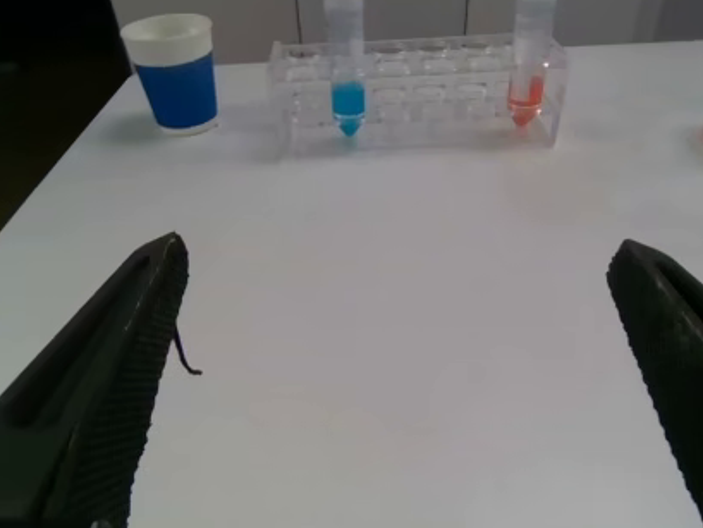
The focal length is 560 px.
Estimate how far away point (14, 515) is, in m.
0.06
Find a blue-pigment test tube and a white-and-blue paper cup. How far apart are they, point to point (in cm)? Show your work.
Blue-pigment test tube: pixel (342, 0), depth ≈ 41.9 cm
White-and-blue paper cup: pixel (177, 81), depth ≈ 48.4 cm
Gap across the image ≈ 15.0 cm
Depth gap = 48.4 - 41.9 = 6.5 cm
Distance = sqrt(gap across the image^2 + depth gap^2) = sqrt(15.0^2 + 6.5^2) = 16.3 cm
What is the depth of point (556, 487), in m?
0.24
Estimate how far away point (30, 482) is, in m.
0.07
